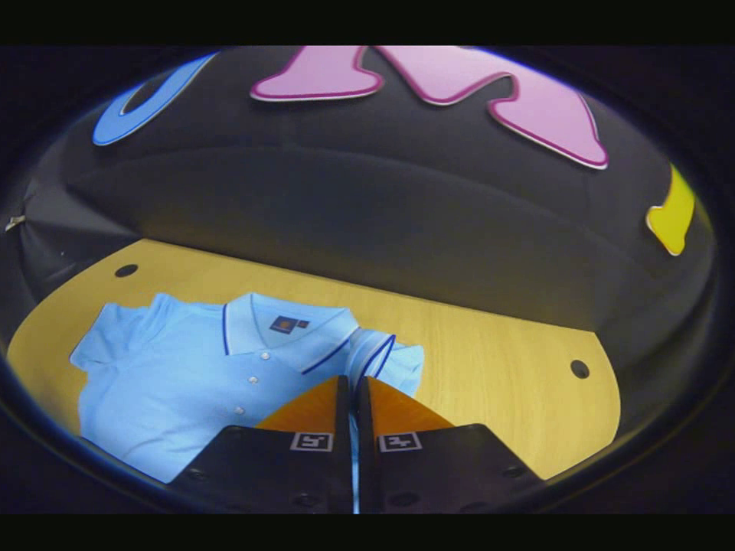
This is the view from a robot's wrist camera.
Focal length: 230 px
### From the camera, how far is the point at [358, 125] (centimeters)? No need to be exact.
The depth is 18cm.

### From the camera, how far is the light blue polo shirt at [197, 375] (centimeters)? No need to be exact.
The depth is 18cm.

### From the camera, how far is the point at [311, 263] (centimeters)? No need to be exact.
The depth is 37cm.

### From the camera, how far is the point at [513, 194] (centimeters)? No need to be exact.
The depth is 20cm.

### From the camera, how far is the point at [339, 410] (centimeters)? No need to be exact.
The depth is 9cm.

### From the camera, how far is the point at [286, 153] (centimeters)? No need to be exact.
The depth is 21cm.

